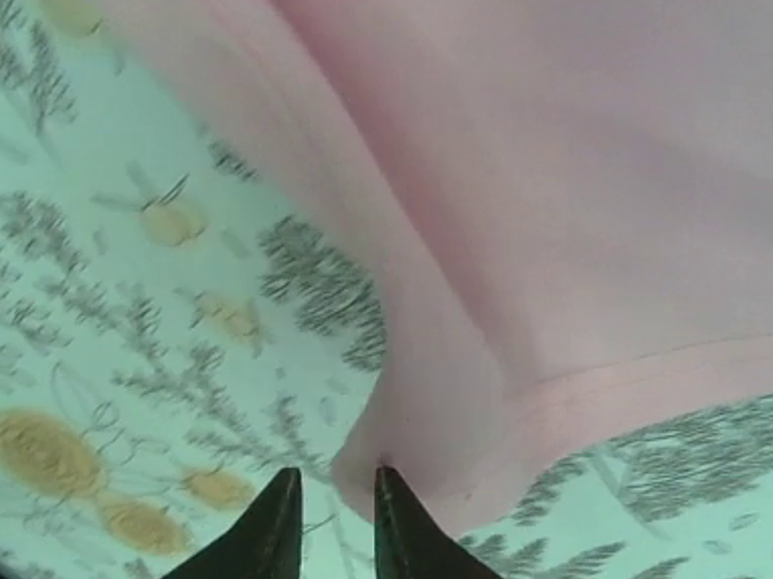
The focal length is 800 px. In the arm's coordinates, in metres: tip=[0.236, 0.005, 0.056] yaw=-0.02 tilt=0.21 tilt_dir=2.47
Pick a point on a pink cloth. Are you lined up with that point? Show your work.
Pink cloth: at (638, 132)
Going straight down, the gripper lands at: (369, 320)
Error right in the picture: about 0.047 m
Error up in the picture: about 0.051 m
Picture right, in the arm's axes = (cos(yaw), sin(yaw)) = (cos(-0.02), sin(-0.02)) = (1.000, -0.020)
Picture up, in the arm's axes = (-sin(yaw), cos(yaw)) = (0.020, 1.000)
Move = error right * picture right + error up * picture up = 0.047 * (1.000, -0.020) + 0.051 * (0.020, 1.000) = (0.048, 0.050) m
Target = tip + move = (0.236, 0.005) + (0.048, 0.050) = (0.284, 0.055) m
Distance to move = sqrt(0.048^2 + 0.050^2) = 0.069 m
Lined up (within 0.02 m)? 0.069 >= 0.02, so no
